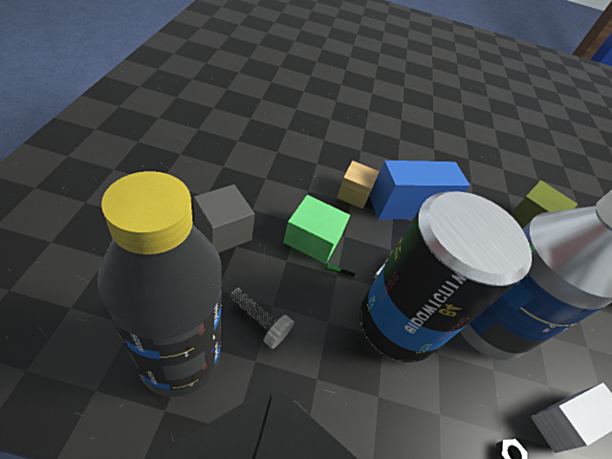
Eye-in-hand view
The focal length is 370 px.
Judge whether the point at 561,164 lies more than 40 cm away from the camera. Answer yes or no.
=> Yes
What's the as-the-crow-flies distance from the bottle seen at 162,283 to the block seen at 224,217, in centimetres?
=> 14.6 cm
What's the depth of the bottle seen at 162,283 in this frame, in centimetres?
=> 14.7 cm
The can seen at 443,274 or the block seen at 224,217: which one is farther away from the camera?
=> The block
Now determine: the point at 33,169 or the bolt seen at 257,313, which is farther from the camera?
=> The point at 33,169
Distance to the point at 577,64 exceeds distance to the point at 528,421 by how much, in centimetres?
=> 47.0 cm
